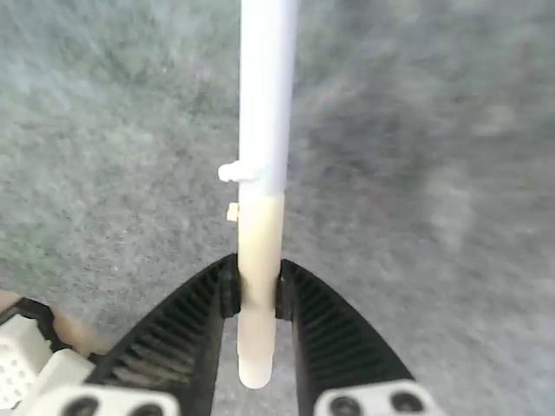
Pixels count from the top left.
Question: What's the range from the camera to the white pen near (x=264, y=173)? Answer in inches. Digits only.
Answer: 4.3

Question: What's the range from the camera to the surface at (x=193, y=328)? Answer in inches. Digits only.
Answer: 3.8

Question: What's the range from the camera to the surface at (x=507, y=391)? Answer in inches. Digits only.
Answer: 7.9

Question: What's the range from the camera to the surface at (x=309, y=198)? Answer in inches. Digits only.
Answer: 6.0

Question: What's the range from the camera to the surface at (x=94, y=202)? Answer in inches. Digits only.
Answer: 6.3

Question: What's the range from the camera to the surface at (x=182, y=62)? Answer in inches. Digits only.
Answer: 5.2

